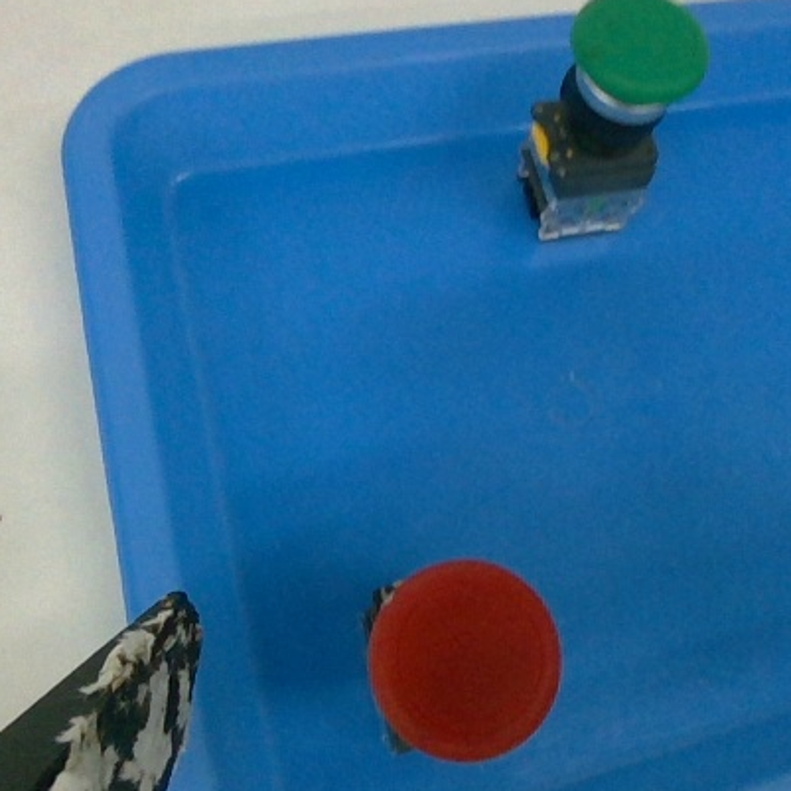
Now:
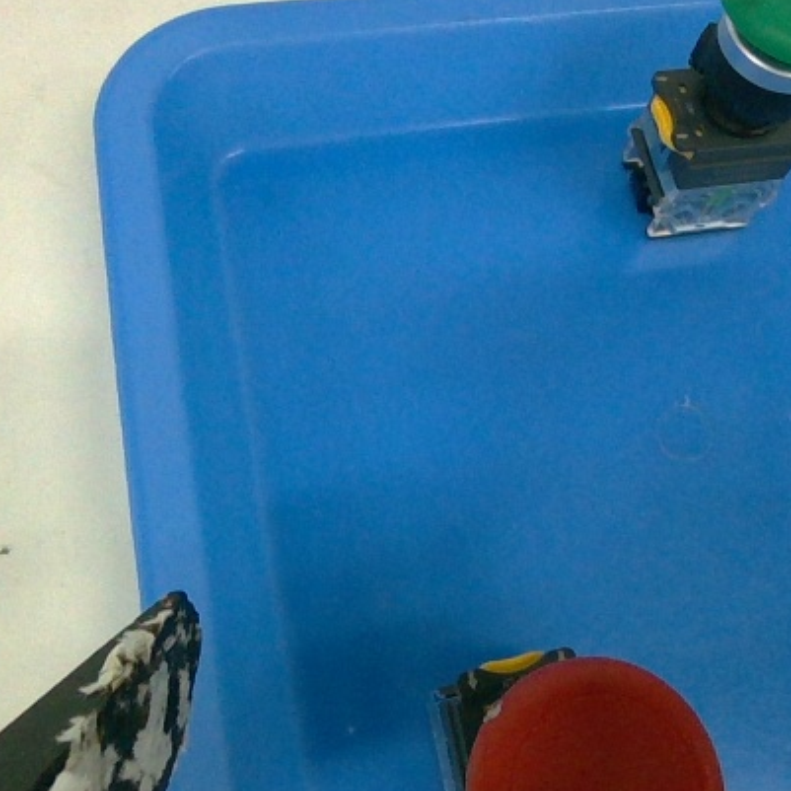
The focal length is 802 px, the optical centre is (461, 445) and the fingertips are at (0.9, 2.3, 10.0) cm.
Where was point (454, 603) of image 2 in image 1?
[384, 559]
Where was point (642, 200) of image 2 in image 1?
[533, 207]
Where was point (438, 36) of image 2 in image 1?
[357, 74]
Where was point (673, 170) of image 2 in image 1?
[553, 184]
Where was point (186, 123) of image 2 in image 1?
[141, 153]
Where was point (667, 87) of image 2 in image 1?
[543, 117]
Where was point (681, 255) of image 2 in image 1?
[567, 254]
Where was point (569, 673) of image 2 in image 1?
[444, 571]
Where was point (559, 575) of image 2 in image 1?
[468, 526]
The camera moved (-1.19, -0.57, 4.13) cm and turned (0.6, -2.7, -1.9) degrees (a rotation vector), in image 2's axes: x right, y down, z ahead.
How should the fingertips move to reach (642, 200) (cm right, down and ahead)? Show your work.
Match in image 1: (533, 207)
Lens distortion: small
Without the rotation = (533, 207) rotated by (-0.6, 2.7, 1.9) degrees = (579, 218)
Disparity in x = 579 − 642 = -63 px
Pixels from centre = 579 − 461 = 118 px
Depth = (focal length × move right − pixels from centre × move ahead) ÷ disparity = (802 × (-1.19) − 118 × 4.13) ÷ (-63) = (-954.38 − 487.34) ÷ (-63) = -1441.72 ÷ (-63) = 22.9 cm
Right of the camera = (x − centre x) × depth ÷ focal length = (642 − 461) × 22.9 ÷ 802 = 5.2 cm
Down from the camera = (y − centre y) × depth ÷ focal length = (200 − 445) × 22.9 ÷ 802 = -7.0 cm
From the fingertips = (right, down, depth) − fingertips = (5.2, -7.0, 22.9) − (0.9, 2.3, 10.0) = (4.3, -9.3, 12.9) cm
Is that point where the fingertips would close? no
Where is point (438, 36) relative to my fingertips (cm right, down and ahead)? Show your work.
Match in image 1: (357, 74)
Lens distortion: small
Without the rotation = (357, 74) rotated by (-0.6, 2.7, 1.9) degrees = (408, 83)
Disparity in y = 83 − 36 = 47 px
Pixels from centre = 83 − 445 = -362 px
Depth = (focal length × move down − pixels from centre × move ahead) ÷ disparity = (802 × (-0.57) − (-362) × 4.13) ÷ 47 = (-457.14 − (-1495.06)) ÷ 47 = 1037.92 ÷ 47 = 22.1 cm
Right of the camera = (x − centre x) × depth ÷ focal length = (438 − 461) × 22.1 ÷ 802 = -0.6 cm
Down from the camera = (y − centre y) × depth ÷ focal length = (36 − 445) × 22.1 ÷ 802 = -11.3 cm
From the fingertips = (right, down, depth) − fingertips = (-0.6, -11.3, 22.1) − (0.9, 2.3, 10.0) = (-1.5, -13.6, 12.1) cm
Is that point where the fingertips would close? no
